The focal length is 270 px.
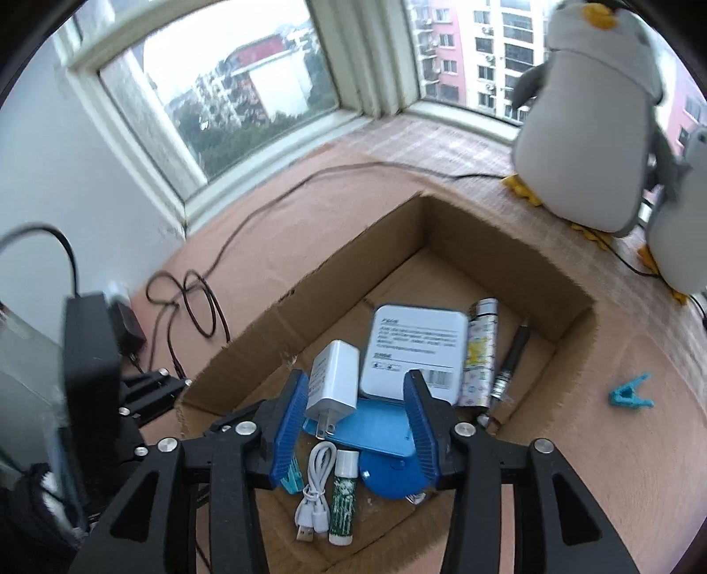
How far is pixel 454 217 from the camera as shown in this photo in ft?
0.65

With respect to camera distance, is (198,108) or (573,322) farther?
(198,108)

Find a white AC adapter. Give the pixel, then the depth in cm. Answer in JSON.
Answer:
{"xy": [334, 375], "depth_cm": 16.4}

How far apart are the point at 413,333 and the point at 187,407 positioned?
0.17m

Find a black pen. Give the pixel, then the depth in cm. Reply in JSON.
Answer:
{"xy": [512, 358], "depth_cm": 16.9}

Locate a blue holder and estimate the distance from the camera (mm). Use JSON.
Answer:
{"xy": [366, 436], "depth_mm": 162}

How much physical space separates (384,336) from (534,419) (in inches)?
4.47

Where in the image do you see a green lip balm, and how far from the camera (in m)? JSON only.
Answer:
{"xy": [343, 499], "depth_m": 0.144}

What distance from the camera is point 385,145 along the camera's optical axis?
1.240 ft

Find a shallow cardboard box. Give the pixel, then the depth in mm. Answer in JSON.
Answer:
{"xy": [507, 247], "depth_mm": 172}

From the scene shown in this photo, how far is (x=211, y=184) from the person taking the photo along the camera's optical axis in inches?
15.09

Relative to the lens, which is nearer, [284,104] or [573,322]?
[573,322]

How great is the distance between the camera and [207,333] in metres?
0.26

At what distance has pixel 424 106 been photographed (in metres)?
0.40

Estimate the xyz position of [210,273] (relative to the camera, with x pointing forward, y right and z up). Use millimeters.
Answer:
(311, -183, 42)

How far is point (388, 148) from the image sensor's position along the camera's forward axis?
1.222 feet

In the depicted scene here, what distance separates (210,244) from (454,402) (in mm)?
356

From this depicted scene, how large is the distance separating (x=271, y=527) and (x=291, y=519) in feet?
0.08

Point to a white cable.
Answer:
(316, 490)

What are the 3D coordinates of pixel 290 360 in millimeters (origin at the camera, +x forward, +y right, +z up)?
(222, -54, -45)

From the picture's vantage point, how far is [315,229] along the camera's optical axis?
0.30 meters

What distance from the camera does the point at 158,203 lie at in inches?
11.87

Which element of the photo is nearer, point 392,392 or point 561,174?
point 392,392
